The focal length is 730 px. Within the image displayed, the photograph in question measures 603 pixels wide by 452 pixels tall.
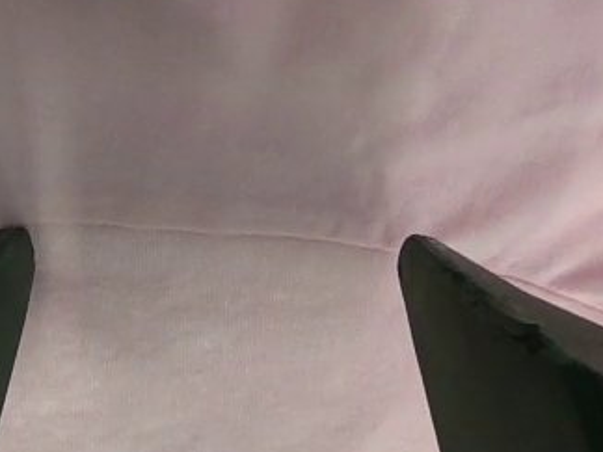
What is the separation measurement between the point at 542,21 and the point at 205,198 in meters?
0.078

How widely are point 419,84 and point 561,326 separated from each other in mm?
68

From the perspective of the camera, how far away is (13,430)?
0.165 metres

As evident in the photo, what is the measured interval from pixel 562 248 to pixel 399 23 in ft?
0.251

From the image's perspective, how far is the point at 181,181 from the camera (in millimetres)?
147

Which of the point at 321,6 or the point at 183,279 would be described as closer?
the point at 321,6

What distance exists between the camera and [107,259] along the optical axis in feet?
0.497

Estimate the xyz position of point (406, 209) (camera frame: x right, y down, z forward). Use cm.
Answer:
(2.3, -0.4, 16.8)

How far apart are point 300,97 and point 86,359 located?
7.6cm

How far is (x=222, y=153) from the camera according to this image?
14.7cm

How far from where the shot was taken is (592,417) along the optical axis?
0.258 feet

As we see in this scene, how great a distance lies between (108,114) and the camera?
13.5 cm

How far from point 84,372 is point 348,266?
6.5 centimetres

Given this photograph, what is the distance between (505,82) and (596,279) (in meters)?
0.066

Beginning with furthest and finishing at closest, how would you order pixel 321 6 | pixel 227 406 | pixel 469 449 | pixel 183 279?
pixel 227 406
pixel 183 279
pixel 321 6
pixel 469 449

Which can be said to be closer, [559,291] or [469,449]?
[469,449]

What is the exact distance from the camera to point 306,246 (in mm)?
166

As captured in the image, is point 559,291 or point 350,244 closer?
point 350,244

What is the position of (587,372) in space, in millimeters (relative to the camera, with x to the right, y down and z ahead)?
(31, 16, 84)

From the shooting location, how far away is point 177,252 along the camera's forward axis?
0.156 meters

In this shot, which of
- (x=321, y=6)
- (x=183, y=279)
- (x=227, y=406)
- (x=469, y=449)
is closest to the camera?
(x=469, y=449)

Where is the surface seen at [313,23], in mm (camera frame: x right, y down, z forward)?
(2, -39, 138)

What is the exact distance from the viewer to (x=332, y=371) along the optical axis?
0.612ft
